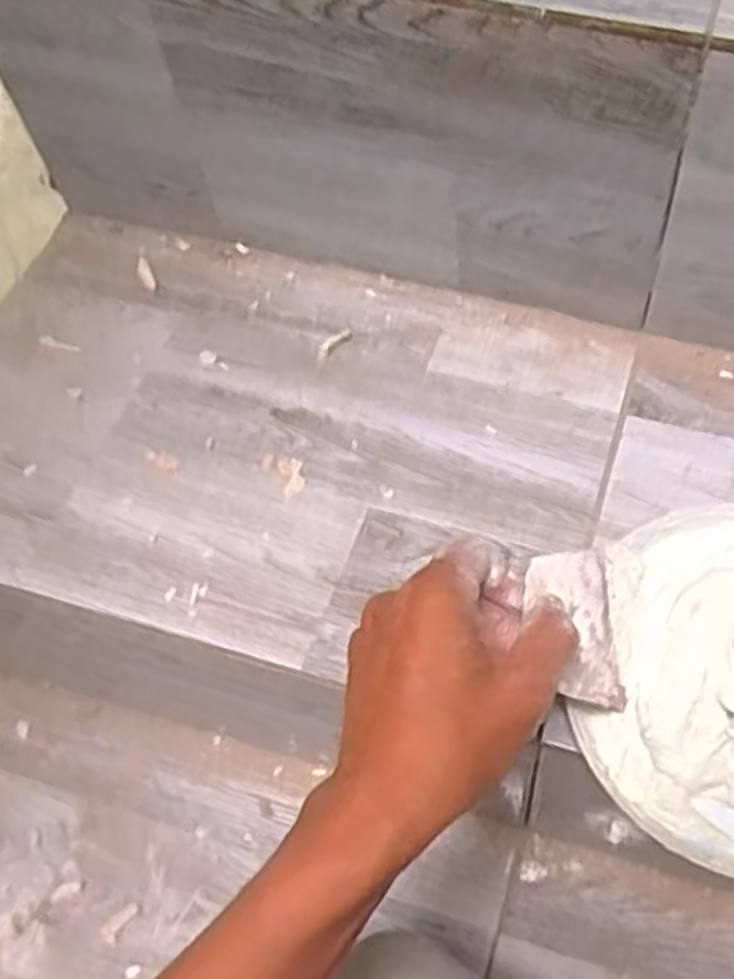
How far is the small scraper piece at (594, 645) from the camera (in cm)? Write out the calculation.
Opposite edges: (574, 550), (598, 709)
True span ~ 7.2 cm
Apparent span = sqrt((598 - 574)**2 + (709 - 550)**2) = 161 px
Focal length ~ 910 px
Depth = focal length * true span / apparent span = 910 * 7.2 / 161 = 40.7 cm
